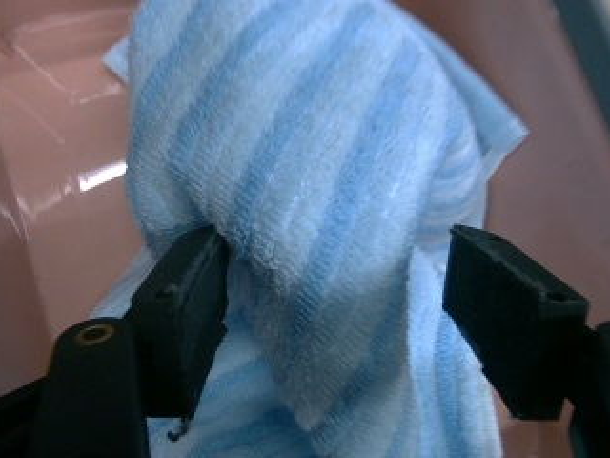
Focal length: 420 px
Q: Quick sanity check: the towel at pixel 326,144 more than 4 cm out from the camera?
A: yes
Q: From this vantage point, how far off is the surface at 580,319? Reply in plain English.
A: 6.8 cm.
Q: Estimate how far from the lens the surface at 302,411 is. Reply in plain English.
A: Maybe 10.5 cm.
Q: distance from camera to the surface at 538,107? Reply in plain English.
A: Maybe 14.0 cm.
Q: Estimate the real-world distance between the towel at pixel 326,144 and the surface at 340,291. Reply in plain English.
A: 3.8 cm
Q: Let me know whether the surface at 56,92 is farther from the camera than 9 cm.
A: yes
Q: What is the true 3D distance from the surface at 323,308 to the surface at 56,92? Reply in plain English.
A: About 15.3 cm.
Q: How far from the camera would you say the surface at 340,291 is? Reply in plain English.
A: Estimated at 8.7 cm.
